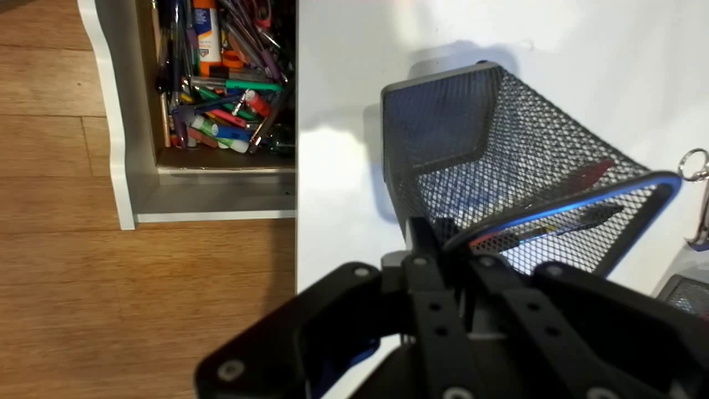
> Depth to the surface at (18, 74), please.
87.5 cm, roughly.
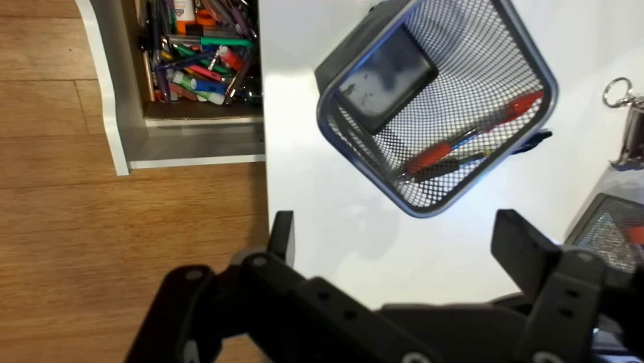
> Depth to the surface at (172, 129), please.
63.4 cm, roughly.
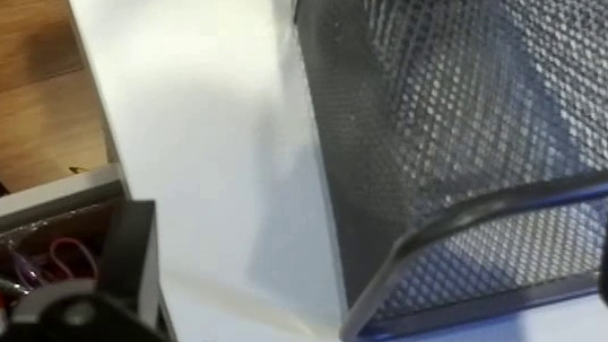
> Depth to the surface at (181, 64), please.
26.4 cm, roughly.
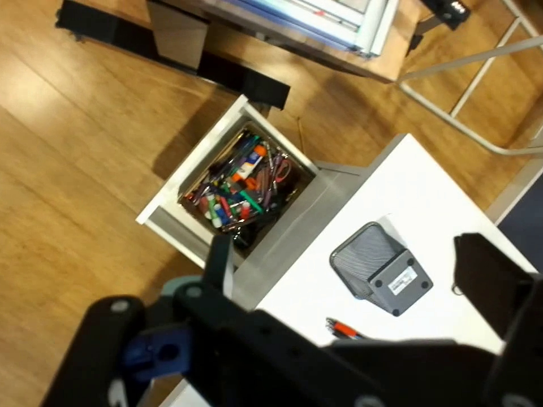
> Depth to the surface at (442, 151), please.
151.1 cm, roughly.
